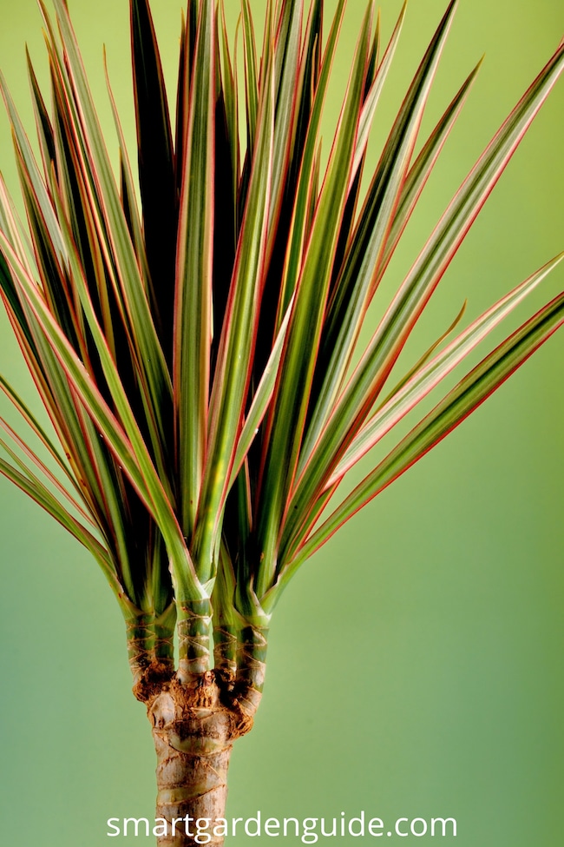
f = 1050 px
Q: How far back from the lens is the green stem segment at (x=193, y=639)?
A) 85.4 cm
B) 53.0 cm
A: B) 53.0 cm
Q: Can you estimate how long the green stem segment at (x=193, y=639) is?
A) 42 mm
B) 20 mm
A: A) 42 mm
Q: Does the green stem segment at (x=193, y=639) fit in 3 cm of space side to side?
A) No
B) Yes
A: B) Yes
